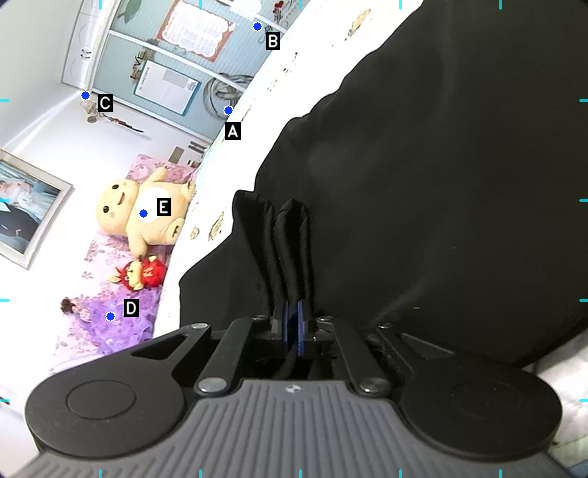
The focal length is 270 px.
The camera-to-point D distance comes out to 1.1 meters.
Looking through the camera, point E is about 1.3 meters away.
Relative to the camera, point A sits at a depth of 2.3 meters.
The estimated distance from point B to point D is 2.3 meters.
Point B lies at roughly 1.7 meters from the camera.
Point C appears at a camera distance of 1.8 meters.
